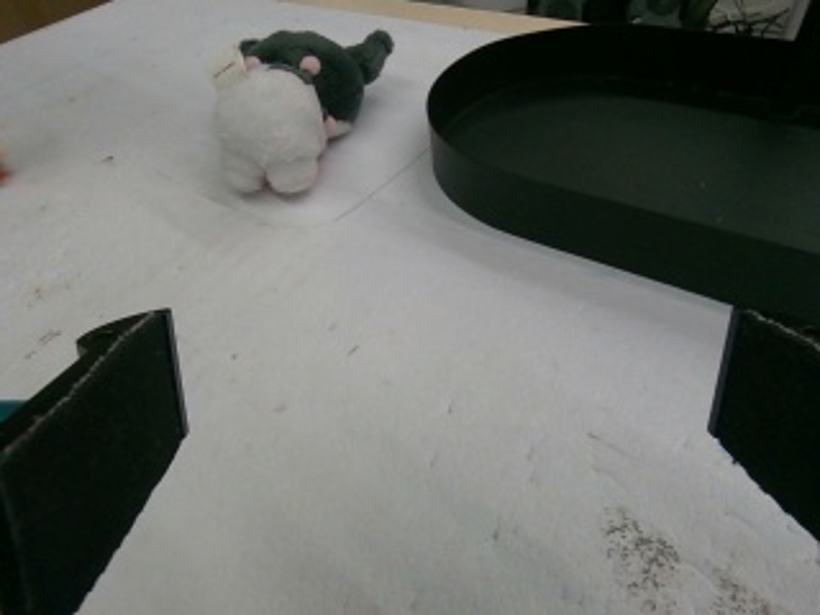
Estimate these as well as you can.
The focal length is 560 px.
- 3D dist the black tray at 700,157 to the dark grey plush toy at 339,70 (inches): 7
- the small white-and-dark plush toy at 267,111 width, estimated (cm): 5
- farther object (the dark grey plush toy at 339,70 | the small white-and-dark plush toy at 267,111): dark grey plush toy
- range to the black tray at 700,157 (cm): 26
